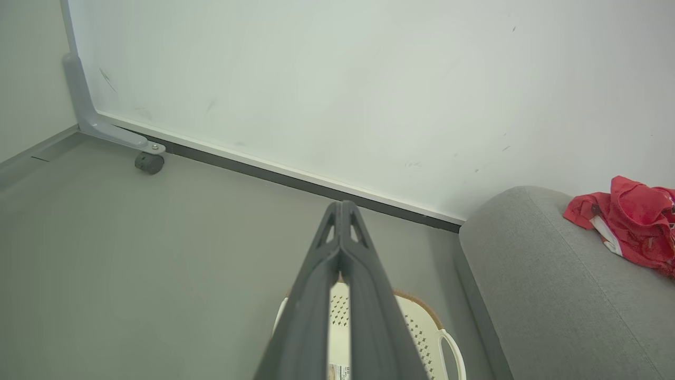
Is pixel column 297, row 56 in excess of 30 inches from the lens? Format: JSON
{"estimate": false}

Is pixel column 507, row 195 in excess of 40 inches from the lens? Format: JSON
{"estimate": false}

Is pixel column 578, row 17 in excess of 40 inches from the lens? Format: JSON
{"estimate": false}

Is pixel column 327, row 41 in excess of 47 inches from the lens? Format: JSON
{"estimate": false}

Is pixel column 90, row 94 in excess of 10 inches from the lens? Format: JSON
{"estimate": true}

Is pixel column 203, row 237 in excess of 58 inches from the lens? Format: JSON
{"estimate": false}

